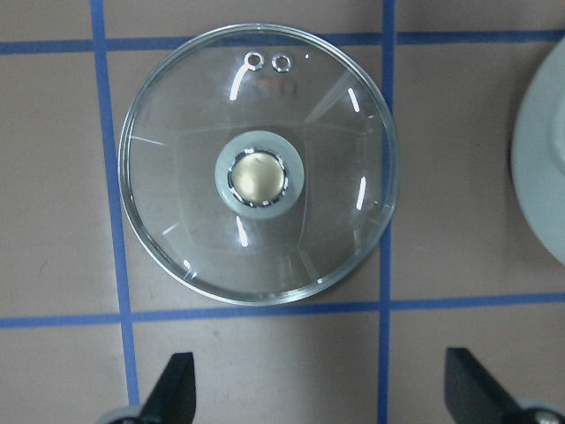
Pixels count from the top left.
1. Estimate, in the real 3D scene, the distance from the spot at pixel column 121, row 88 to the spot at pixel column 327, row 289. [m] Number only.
0.251
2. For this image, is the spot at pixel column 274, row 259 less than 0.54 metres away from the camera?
yes
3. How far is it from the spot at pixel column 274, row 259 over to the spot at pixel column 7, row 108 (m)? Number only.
0.260
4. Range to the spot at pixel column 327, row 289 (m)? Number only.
0.377
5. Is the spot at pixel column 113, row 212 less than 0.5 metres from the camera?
yes
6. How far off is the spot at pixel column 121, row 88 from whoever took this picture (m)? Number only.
0.342
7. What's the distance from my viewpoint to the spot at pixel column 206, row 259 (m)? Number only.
0.368
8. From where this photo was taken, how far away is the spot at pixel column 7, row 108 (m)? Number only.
0.340
